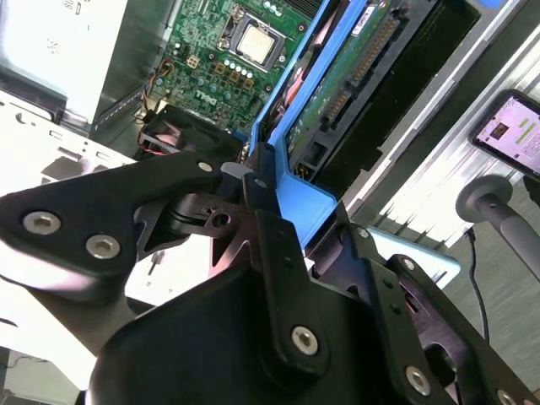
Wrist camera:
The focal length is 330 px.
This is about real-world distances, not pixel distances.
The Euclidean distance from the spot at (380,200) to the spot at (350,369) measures 10 in.
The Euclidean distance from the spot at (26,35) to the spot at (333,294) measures 11 in.
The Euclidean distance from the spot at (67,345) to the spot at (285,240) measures 2 in.
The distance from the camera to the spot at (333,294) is 4 in.
